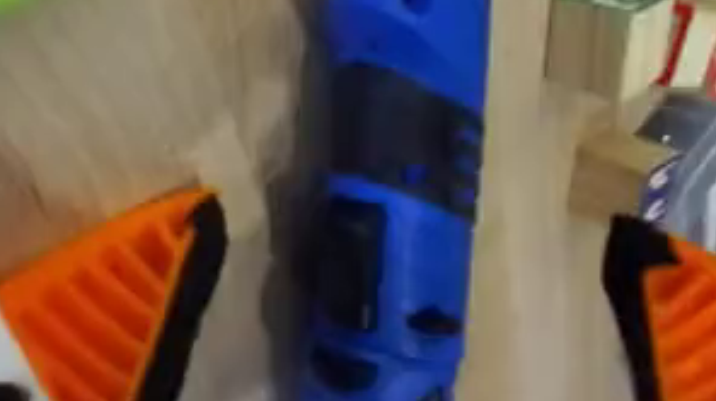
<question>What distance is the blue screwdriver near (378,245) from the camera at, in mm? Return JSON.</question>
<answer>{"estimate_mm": 204}</answer>
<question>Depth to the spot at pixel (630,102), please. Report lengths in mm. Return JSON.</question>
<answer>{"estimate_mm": 359}</answer>
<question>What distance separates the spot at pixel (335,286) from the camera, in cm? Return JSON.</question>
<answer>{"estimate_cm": 21.0}</answer>
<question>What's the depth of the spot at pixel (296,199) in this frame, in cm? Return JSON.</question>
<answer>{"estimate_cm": 22.8}</answer>
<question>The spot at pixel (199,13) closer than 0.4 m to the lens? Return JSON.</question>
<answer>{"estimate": true}</answer>
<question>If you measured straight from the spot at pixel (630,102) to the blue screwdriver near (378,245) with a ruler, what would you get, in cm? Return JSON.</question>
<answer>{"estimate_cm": 19.5}</answer>
